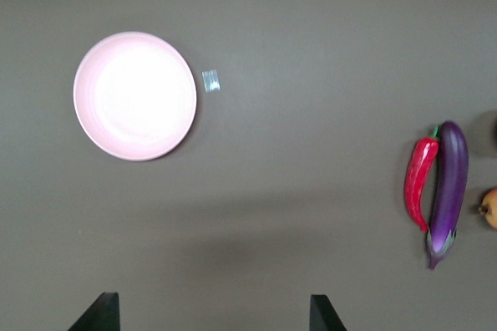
distance from fingertips to the pink plate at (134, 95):
44.6 centimeters
horizontal and vertical TCP correction for the small shiny scrap:
3.2 centimeters to the left, then 18.8 centimeters up
the small shiny scrap forward offset from the gripper tips along the gripper's axis:
38.3 centimeters
